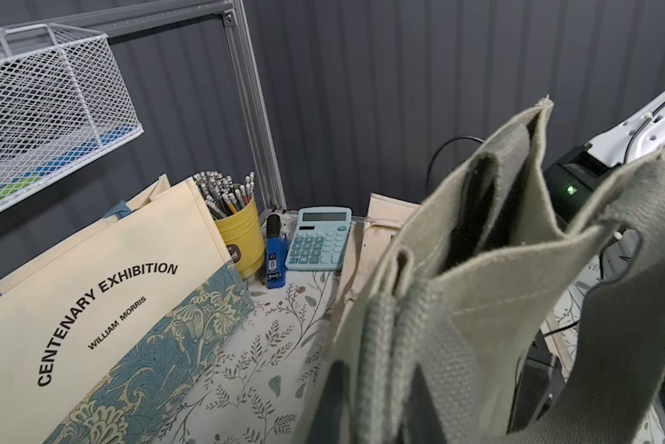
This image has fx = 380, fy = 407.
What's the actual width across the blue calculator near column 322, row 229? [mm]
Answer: Maybe 114 millimetres.
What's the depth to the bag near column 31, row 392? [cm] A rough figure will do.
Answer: About 40 centimetres.
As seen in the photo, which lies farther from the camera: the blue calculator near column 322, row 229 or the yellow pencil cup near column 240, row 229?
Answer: That's the blue calculator.
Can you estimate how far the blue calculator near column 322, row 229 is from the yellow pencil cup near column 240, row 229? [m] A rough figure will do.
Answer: The distance is about 0.19 metres.
